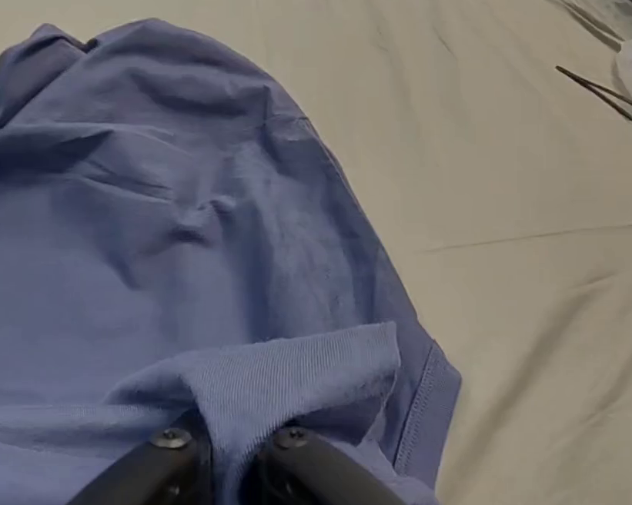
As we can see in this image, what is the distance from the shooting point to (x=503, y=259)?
22.6 centimetres

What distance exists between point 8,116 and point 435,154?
249 mm

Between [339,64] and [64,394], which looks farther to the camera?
[339,64]

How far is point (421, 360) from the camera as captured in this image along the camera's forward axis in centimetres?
17.6

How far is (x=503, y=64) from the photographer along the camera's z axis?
0.34 m

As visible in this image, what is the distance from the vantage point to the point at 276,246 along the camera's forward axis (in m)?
0.19

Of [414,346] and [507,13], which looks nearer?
[414,346]

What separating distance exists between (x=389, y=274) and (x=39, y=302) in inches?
6.21

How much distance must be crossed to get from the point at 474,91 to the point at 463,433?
24.3 cm

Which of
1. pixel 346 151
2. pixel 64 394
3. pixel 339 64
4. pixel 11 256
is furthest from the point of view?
pixel 339 64

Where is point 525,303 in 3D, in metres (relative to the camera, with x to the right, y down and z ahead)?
(0.110, 0.028, 0.214)

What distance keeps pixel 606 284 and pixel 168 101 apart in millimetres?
274

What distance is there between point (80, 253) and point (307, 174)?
0.12 m

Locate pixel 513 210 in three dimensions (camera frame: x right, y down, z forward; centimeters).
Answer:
(11.8, -2.3, 24.6)

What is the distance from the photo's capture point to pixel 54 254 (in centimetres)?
17.8

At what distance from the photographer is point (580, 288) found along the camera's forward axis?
0.737 feet

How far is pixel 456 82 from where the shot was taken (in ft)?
1.01

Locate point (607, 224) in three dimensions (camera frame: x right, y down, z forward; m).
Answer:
(0.197, -0.015, 0.255)

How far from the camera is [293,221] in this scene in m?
0.20

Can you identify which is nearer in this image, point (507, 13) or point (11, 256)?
point (11, 256)

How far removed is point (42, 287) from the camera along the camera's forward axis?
170 mm

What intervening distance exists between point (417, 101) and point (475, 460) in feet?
0.73

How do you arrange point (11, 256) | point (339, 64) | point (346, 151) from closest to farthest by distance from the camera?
point (11, 256) < point (346, 151) < point (339, 64)
